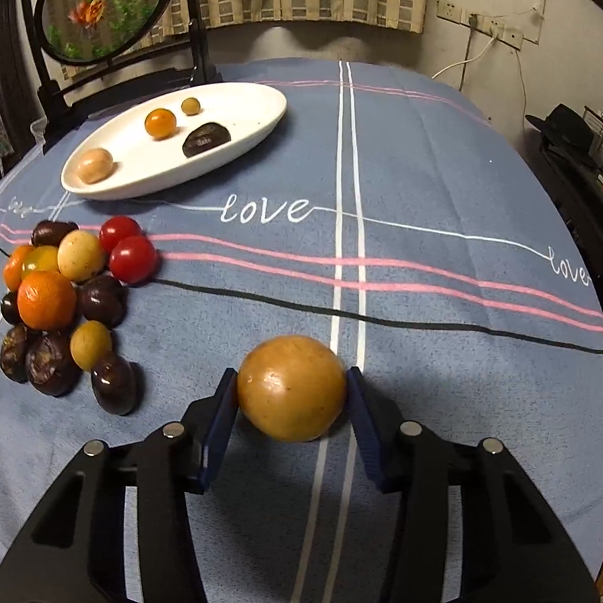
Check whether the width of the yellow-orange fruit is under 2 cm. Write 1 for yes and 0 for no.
0
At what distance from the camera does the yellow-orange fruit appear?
About 9.8 cm
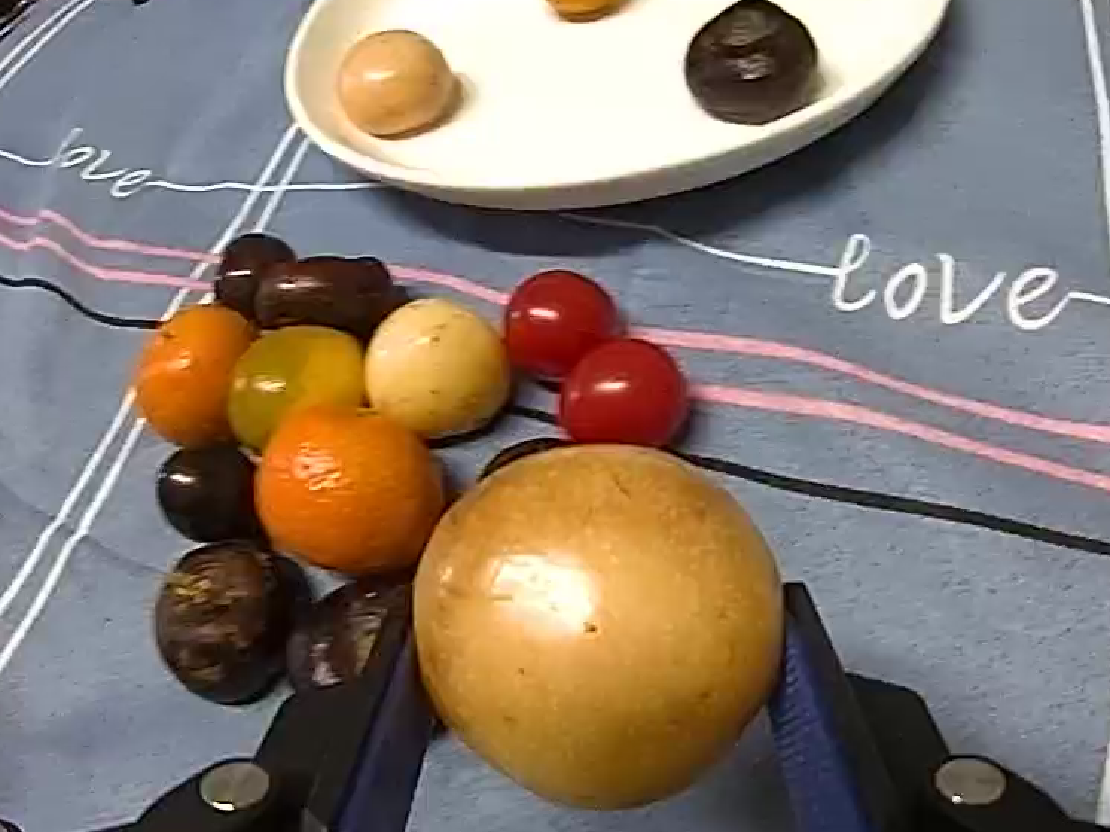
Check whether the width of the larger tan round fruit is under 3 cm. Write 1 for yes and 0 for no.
0
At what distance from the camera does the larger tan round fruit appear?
About 9.7 cm
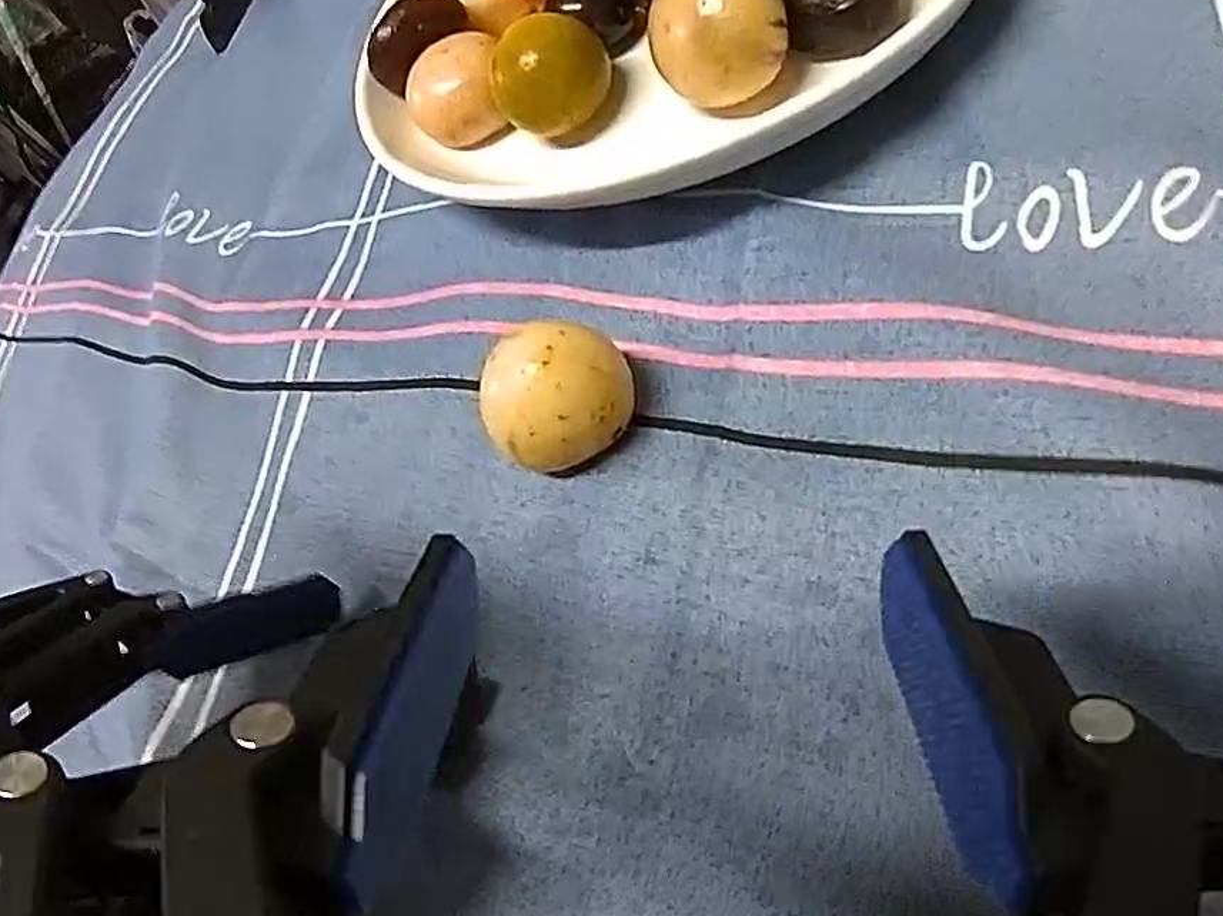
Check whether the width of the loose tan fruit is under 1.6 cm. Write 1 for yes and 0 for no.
0
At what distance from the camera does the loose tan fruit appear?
About 20.4 cm
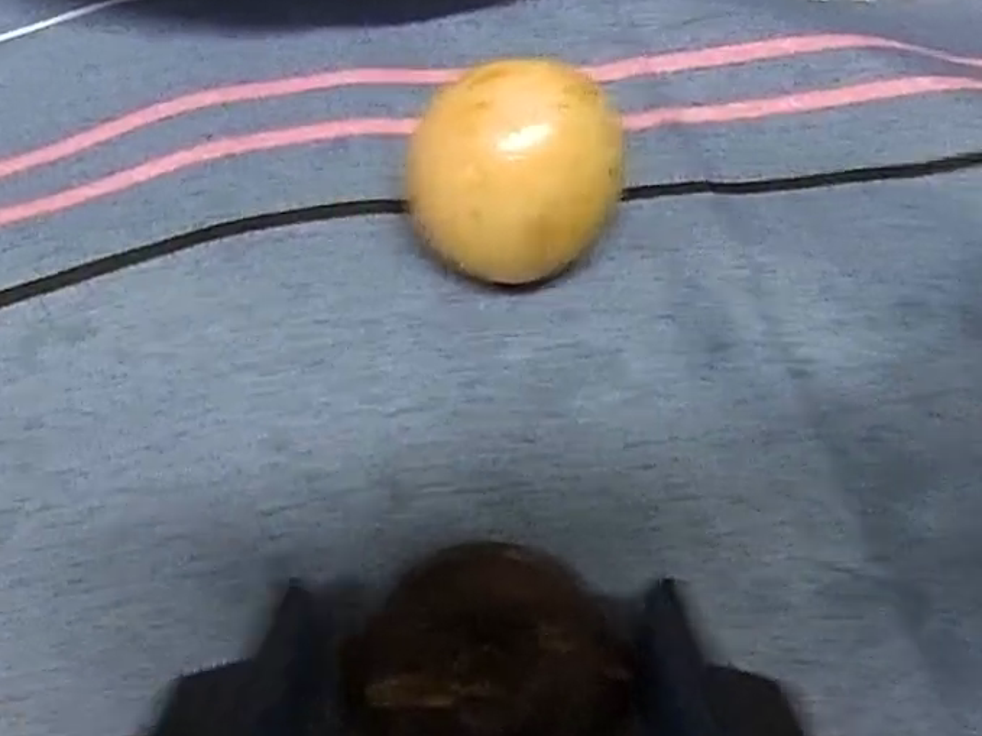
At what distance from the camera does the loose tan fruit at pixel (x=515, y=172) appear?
About 13.6 cm
